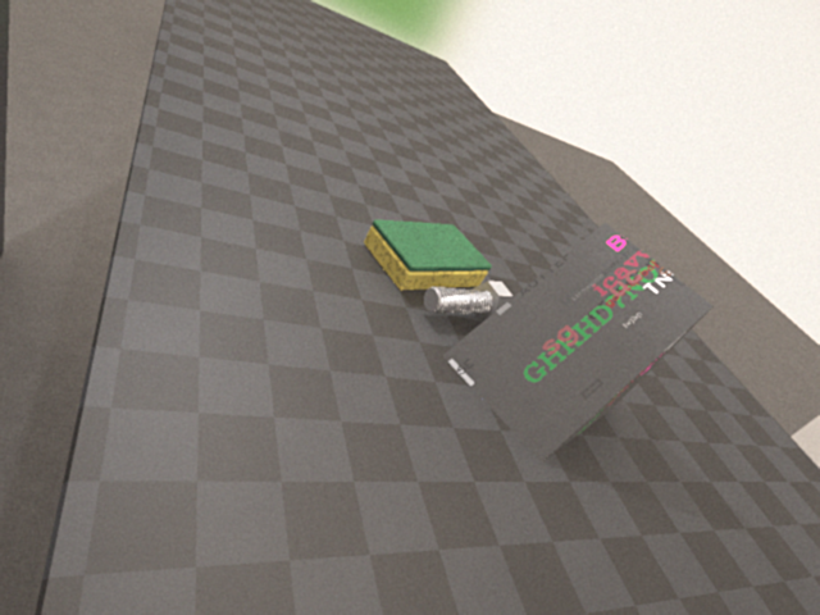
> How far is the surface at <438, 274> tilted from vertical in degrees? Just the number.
1
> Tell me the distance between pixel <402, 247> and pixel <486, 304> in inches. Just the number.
3.3
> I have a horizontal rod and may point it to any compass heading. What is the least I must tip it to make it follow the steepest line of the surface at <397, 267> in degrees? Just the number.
89
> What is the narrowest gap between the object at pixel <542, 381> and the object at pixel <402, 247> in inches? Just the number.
2.2
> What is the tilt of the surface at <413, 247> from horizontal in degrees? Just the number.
0
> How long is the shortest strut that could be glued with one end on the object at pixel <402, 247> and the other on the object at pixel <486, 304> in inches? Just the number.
0.6
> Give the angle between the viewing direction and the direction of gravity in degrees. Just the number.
58
